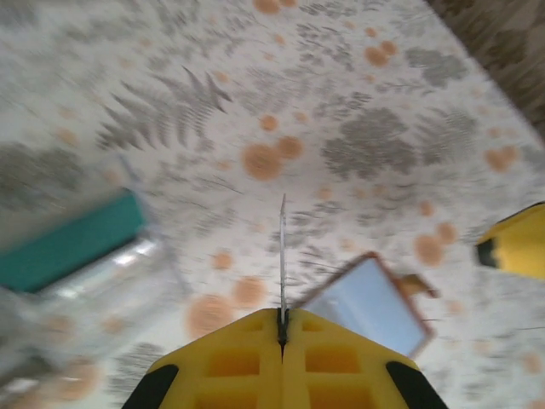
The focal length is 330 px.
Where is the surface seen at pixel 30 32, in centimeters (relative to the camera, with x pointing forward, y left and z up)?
(34.9, 26.0, 18.3)

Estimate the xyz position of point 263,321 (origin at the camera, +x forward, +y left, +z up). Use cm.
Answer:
(8.2, 0.3, -2.9)

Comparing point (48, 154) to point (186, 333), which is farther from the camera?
point (48, 154)

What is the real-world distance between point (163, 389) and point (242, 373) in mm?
21

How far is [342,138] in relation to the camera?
1.370 ft

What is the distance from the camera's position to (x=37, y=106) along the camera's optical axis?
0.318 m

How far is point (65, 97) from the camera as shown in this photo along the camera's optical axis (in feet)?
1.086

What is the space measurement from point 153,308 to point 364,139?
1.039ft

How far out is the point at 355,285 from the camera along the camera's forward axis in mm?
332

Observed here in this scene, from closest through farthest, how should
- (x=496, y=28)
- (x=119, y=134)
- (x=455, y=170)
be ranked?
(x=119, y=134), (x=455, y=170), (x=496, y=28)

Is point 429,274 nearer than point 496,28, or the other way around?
point 429,274

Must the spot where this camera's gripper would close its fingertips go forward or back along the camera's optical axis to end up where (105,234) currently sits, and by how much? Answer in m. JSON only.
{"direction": "forward", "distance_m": 0.114}

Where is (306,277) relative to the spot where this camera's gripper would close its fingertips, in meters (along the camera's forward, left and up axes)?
(0.236, -0.029, -0.037)

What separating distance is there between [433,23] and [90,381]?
723 millimetres

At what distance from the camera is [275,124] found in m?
0.395

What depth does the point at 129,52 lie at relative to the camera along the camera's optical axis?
1.234 feet

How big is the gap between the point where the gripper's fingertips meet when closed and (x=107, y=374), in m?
0.224

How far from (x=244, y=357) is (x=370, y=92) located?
0.465m

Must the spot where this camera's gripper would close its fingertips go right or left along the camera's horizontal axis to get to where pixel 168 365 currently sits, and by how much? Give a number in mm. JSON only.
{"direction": "left", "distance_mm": 22}

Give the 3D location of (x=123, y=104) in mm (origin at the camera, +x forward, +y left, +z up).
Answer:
(347, 160, 106)

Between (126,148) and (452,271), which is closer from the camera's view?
(126,148)

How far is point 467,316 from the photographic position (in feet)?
1.198

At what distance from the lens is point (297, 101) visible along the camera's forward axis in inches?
16.56

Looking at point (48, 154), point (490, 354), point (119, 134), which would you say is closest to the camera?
point (48, 154)

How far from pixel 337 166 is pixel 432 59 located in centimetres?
31.4

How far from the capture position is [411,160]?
43.8 cm

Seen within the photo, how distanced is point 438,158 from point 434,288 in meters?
0.186
